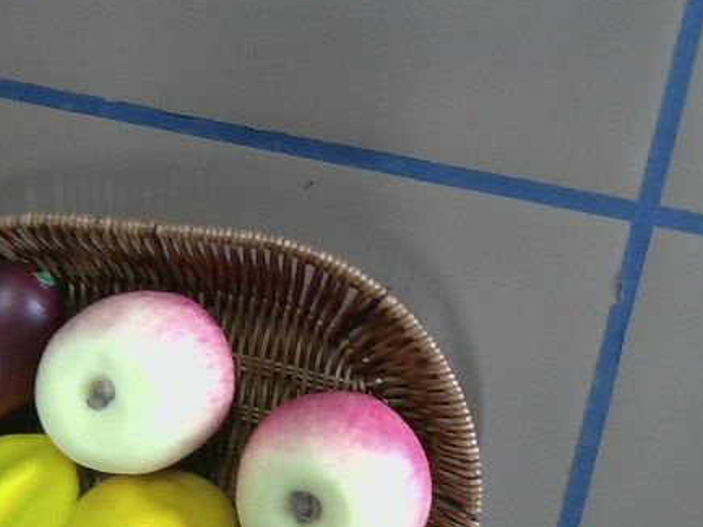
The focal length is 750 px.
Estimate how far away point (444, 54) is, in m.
0.332
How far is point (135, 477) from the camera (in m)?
0.296
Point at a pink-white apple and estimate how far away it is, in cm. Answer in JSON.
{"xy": [333, 488], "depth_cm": 27.0}
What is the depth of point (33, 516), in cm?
29.1
